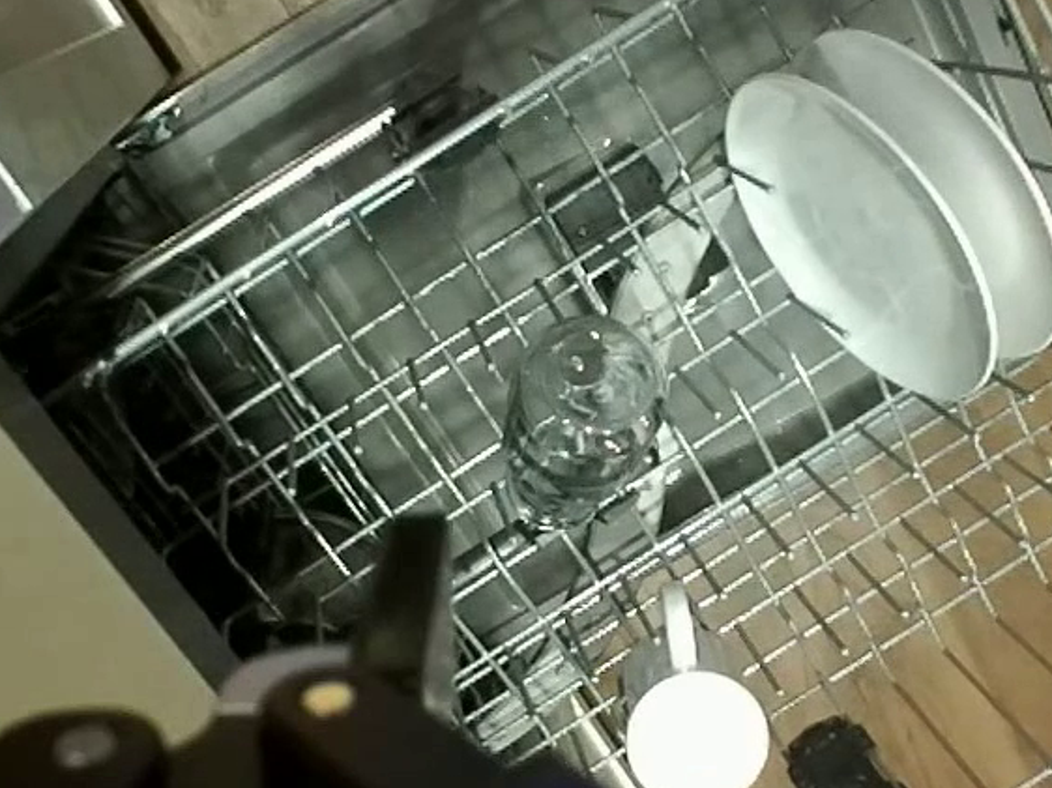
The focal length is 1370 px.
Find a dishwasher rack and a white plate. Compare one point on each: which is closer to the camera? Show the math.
Dishwasher rack: pixel (380, 289), depth: about 81.4 cm
White plate: pixel (854, 229), depth: about 72.9 cm
Compare the depths: 72.9 < 81.4
Closer to the camera: white plate
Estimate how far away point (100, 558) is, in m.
0.451
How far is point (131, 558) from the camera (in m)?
0.464
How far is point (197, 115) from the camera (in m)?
1.073
